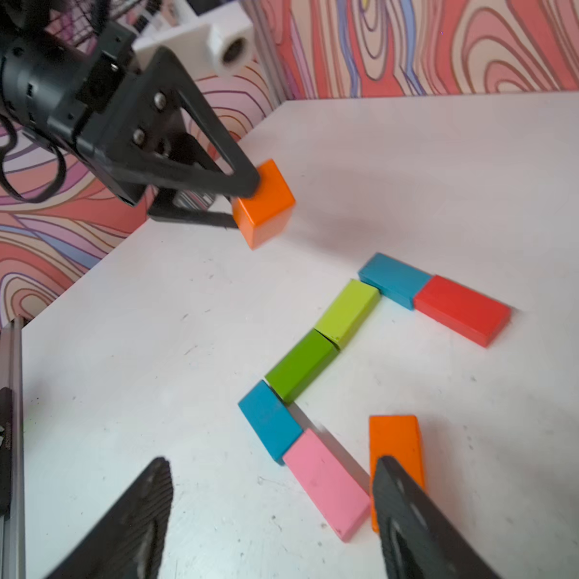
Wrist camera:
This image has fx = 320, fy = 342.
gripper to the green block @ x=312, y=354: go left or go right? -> right
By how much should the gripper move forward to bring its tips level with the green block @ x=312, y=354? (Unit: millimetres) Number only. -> 163
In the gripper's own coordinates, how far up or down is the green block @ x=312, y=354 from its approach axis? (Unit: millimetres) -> down 83
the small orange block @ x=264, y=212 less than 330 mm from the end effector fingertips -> Yes
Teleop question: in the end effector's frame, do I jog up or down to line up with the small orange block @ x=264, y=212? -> up
